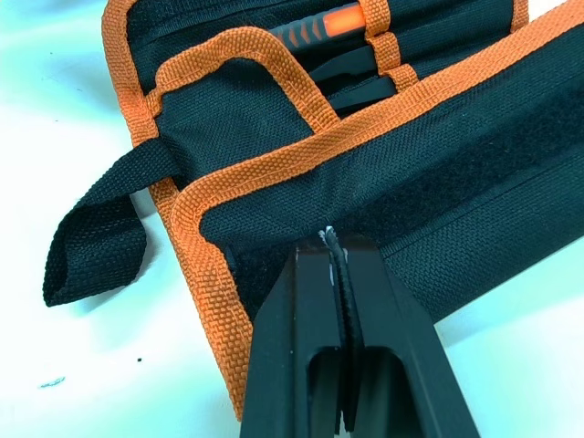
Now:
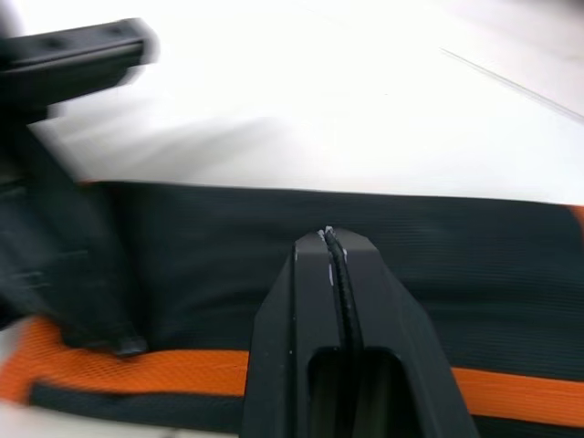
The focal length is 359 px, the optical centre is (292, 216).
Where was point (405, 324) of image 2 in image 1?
on the gripper
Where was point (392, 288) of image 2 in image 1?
on the gripper
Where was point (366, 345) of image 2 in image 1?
on the gripper
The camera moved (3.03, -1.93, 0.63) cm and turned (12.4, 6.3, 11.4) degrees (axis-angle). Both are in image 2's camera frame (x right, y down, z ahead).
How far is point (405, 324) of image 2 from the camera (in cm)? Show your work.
Same point in image 1: it moves with the camera, so can't triangulate
Depth ~ 6.1 cm
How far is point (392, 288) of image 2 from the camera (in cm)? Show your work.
Same point in image 1: it moves with the camera, so can't triangulate
Depth ~ 6.8 cm
